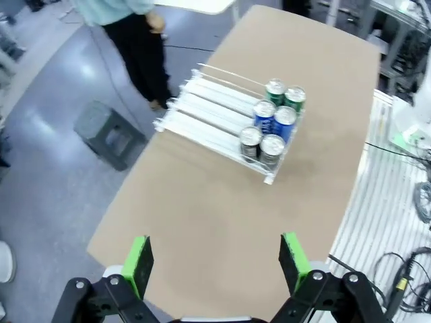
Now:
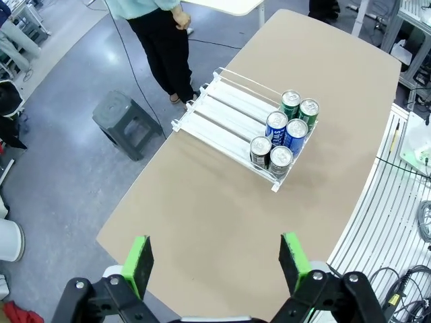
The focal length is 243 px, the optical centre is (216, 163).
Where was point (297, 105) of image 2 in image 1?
[283, 94]
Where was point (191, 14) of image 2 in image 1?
[165, 18]
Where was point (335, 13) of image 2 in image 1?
[307, 10]
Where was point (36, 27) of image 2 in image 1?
[11, 44]
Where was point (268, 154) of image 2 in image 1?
[258, 144]
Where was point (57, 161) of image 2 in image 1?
[41, 178]
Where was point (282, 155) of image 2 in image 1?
[273, 143]
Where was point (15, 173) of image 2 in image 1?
[1, 192]
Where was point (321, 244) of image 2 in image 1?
[321, 233]
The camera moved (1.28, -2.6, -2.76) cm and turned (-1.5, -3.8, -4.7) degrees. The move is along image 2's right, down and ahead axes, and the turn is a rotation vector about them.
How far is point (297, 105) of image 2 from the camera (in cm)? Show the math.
Same point in image 1: (283, 94)
Lens distortion: too large to triangulate
Estimated depth ~ 57.8 cm
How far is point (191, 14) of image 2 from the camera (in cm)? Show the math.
Same point in image 1: (165, 18)
Lens distortion: too large to triangulate
Estimated depth ~ 231.3 cm
